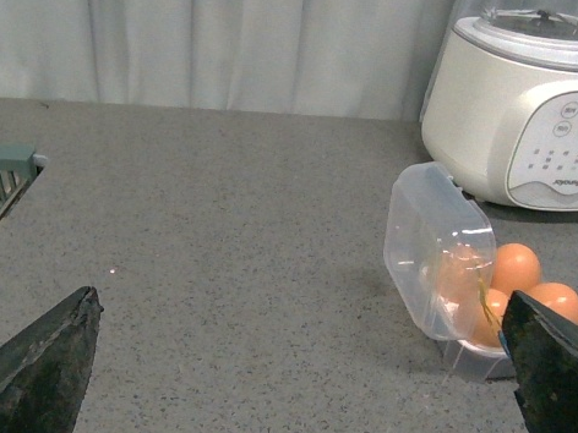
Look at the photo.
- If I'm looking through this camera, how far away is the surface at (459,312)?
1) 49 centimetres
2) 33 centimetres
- 2)
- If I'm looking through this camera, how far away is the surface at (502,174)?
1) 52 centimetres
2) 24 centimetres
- 1)
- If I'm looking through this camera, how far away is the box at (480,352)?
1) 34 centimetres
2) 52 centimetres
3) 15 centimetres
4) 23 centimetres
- 1)
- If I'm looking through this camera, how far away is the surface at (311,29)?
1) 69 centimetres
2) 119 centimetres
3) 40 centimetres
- 1)
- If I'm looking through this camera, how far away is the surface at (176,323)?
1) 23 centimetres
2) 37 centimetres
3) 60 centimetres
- 2)
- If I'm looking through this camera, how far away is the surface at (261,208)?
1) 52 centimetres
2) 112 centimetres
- 1)
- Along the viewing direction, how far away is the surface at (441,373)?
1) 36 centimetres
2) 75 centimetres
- 1)
